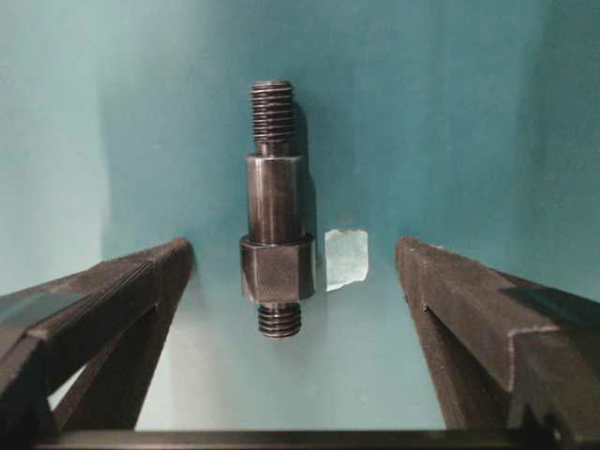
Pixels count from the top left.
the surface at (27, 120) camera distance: 0.13 m
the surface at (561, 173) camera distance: 0.14 m
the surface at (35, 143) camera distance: 0.13 m
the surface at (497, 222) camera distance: 0.14 m
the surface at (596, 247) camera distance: 0.14 m
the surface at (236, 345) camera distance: 0.15 m
